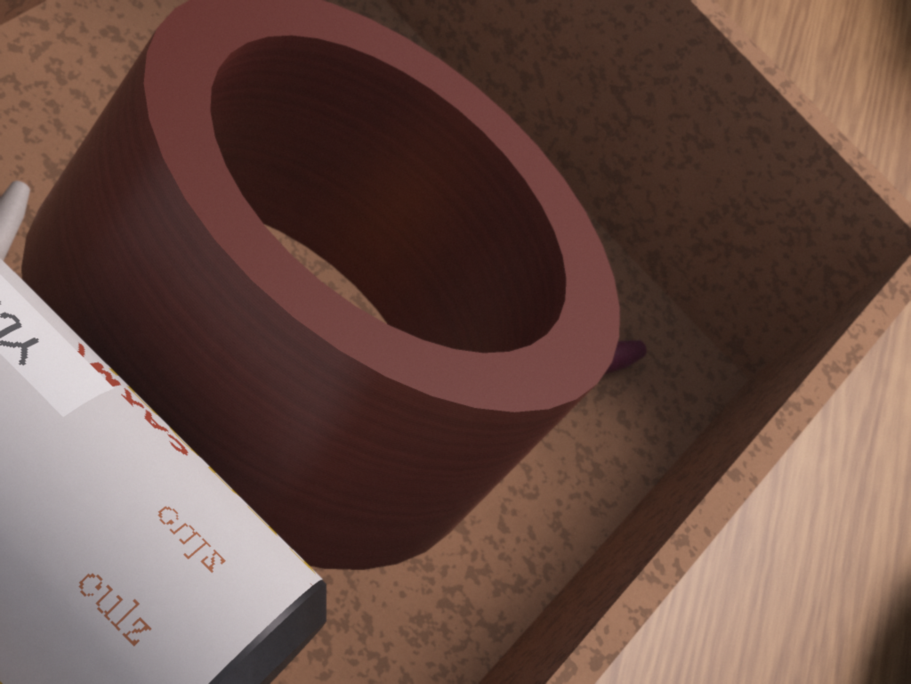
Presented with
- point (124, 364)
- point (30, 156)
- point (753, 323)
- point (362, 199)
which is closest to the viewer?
point (124, 364)

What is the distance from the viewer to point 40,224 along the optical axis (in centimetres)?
33.3

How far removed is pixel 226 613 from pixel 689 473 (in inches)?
7.09

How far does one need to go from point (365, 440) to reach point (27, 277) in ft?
0.24

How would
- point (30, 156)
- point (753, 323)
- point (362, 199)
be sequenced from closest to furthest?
point (362, 199), point (30, 156), point (753, 323)

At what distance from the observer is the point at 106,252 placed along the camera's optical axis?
30.8 centimetres

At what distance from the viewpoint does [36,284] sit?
32.5 centimetres

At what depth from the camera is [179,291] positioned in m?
0.30

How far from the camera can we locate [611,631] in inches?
13.32

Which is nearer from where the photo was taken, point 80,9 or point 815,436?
point 80,9

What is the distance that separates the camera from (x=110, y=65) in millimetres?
442

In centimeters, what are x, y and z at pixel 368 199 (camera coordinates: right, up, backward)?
(-1.8, 2.9, -37.9)

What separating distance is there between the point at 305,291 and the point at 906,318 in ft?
0.95

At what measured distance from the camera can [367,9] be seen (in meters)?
0.49

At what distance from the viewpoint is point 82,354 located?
28.2 cm

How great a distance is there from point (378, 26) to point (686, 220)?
136mm

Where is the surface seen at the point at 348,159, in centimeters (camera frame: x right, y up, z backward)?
(-2.2, 3.7, -37.4)

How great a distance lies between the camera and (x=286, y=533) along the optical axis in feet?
1.05

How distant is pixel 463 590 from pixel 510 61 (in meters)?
0.15

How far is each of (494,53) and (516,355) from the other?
0.18 metres

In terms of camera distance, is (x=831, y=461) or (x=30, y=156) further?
(x=831, y=461)

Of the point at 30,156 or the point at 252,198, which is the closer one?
the point at 252,198

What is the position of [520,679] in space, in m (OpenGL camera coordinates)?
(0.013, -0.065, -0.357)
